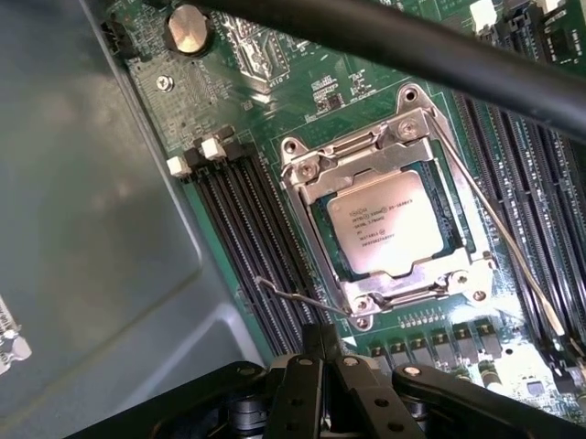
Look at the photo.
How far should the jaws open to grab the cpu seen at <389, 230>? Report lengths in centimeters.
Best guess: 4.3 cm.
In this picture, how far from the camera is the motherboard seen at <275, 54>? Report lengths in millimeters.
It's about 159 mm away.
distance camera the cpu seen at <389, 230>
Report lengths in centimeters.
It's 15.8 cm away.
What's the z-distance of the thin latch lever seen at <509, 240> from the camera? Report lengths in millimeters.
It's roughly 151 mm from the lens.
